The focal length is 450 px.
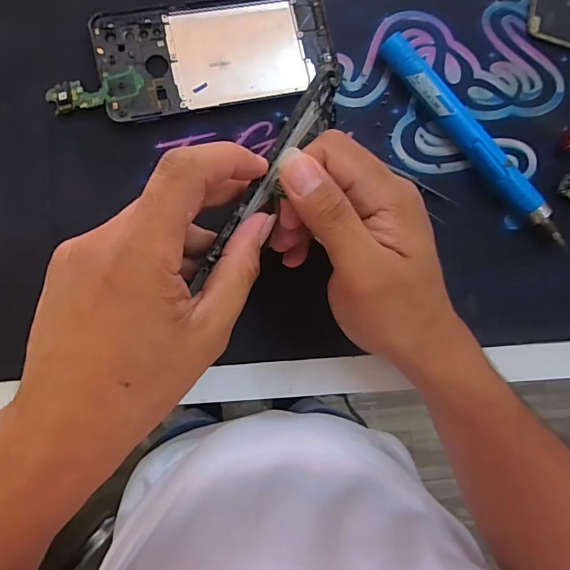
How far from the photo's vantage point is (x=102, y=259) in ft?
0.571

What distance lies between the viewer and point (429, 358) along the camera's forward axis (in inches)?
9.06

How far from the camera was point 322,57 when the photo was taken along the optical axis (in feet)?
1.010

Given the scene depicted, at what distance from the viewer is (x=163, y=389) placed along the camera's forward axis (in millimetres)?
192

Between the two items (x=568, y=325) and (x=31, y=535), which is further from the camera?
(x=568, y=325)

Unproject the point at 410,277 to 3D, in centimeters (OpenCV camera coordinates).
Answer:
(5.8, -0.4, 20.7)

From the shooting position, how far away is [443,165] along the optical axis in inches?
12.39

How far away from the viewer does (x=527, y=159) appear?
323 millimetres

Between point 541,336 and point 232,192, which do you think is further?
point 541,336

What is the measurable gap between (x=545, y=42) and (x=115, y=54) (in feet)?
1.017

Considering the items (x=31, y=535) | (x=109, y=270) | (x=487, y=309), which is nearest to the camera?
(x=109, y=270)

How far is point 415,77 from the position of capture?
300 mm

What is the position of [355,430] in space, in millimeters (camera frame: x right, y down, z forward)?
(62, 127, 397)

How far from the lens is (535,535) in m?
0.277

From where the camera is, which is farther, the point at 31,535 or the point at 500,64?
the point at 500,64

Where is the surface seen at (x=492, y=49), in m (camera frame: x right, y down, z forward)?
(0.153, -0.173, 0.327)

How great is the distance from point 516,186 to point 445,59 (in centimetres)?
10.6

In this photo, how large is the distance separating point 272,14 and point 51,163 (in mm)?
179

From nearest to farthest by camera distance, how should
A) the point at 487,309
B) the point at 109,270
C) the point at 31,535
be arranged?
the point at 109,270 < the point at 31,535 < the point at 487,309

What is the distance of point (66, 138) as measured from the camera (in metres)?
0.286

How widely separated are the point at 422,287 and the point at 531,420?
0.436ft

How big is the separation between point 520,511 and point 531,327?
11.8 centimetres

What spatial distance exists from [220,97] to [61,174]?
0.374ft
